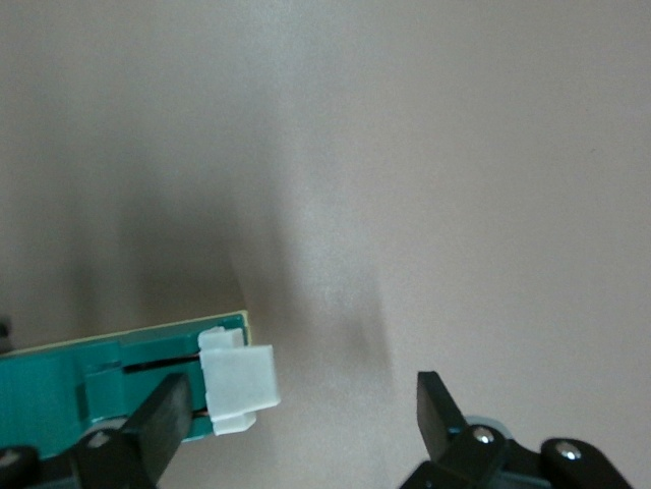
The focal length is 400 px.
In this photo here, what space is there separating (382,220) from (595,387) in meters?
0.16

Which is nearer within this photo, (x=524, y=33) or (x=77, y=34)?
(x=77, y=34)

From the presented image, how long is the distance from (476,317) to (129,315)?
185 millimetres

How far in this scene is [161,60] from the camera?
0.20 metres

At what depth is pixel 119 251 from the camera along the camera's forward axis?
19.6cm

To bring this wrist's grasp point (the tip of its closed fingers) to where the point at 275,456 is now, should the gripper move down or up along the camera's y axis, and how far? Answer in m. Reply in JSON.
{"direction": "down", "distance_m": 0.049}

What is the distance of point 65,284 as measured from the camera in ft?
0.62

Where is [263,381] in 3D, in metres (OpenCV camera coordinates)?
(-0.024, 0.051, 0.147)

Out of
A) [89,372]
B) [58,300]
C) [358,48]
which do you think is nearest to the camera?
[89,372]

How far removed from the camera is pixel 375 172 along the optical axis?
0.22 meters

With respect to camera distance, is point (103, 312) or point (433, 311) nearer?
point (103, 312)

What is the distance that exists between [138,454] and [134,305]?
0.10 m

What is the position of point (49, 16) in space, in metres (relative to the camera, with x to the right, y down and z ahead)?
(-0.141, -0.116, 0.198)

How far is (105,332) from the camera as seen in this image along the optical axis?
192 millimetres

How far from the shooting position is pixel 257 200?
0.21m

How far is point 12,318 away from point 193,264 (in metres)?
0.09

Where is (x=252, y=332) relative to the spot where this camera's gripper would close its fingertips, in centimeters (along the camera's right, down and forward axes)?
(-2.8, -1.5, 4.0)

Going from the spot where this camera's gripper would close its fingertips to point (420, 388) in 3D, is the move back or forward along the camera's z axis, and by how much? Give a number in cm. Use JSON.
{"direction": "back", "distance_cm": 2.1}

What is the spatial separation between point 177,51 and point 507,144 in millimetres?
193

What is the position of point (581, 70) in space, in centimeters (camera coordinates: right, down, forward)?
(15.9, -11.0, 24.5)

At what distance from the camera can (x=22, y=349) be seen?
0.18 metres

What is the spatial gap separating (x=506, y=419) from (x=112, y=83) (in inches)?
11.04

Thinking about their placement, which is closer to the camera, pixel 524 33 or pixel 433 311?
pixel 433 311

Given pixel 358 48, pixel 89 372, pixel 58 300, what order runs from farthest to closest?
pixel 358 48 → pixel 58 300 → pixel 89 372

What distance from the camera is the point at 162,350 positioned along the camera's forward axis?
0.15m

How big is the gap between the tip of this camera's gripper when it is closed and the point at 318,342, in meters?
0.05

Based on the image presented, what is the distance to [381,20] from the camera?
22.6cm
